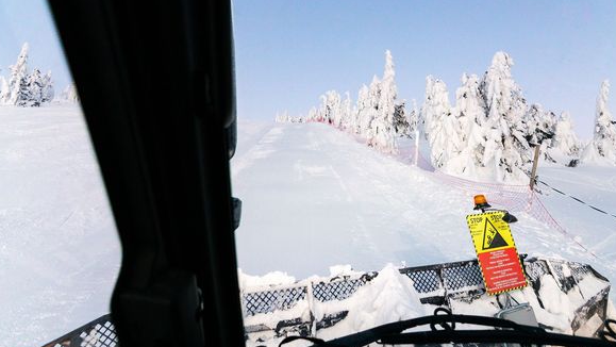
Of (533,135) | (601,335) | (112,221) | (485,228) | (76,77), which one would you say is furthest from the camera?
(533,135)

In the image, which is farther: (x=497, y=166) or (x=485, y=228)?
(x=497, y=166)

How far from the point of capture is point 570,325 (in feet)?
10.9

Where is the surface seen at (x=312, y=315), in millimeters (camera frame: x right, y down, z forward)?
(71, 2018, 4763)

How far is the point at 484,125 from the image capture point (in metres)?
28.1

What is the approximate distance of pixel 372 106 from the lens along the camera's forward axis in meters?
49.2

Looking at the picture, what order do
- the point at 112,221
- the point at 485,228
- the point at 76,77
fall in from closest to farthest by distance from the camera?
1. the point at 76,77
2. the point at 112,221
3. the point at 485,228

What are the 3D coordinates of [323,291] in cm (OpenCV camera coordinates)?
(25, 173, 495)

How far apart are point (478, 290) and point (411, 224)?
8.58m

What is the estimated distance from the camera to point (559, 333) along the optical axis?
5.47 ft

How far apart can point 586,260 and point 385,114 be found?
1425 inches

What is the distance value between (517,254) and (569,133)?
66689 mm

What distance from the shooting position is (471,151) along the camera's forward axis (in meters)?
29.0

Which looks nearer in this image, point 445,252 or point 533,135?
point 445,252

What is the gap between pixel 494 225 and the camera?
5.36 m

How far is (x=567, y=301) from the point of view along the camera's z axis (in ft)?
14.9

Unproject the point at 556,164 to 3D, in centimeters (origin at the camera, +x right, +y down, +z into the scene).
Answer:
(3383, -122, 4410)

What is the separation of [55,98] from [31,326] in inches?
258

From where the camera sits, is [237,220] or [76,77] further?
[237,220]

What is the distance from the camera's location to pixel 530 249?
1117 centimetres

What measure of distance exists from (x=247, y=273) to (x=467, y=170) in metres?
25.6

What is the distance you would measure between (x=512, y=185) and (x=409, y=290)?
2689 cm

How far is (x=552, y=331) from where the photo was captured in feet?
5.77
